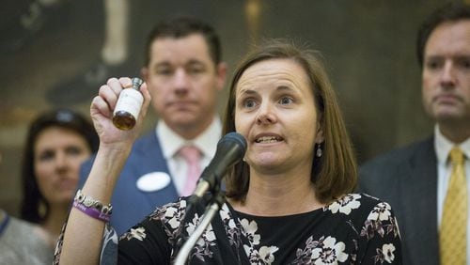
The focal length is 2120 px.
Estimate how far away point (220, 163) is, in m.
6.445
